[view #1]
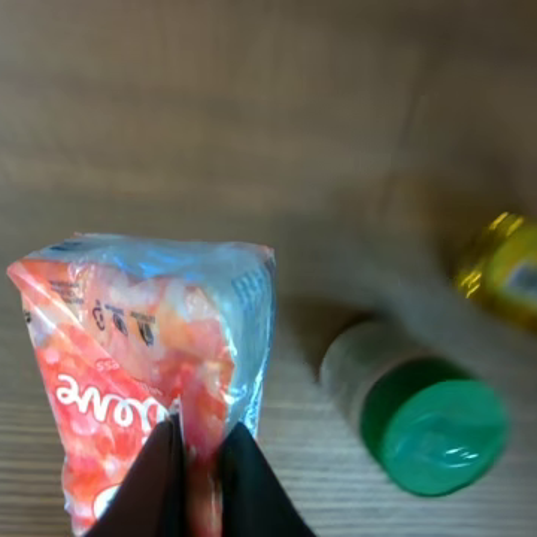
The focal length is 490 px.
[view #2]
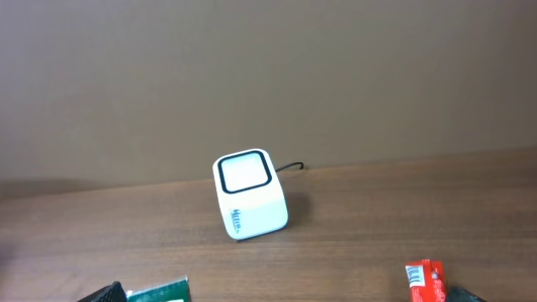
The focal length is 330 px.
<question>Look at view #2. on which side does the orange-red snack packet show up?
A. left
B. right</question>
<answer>B</answer>
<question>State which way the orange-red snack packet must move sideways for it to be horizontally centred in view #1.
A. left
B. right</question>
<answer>B</answer>
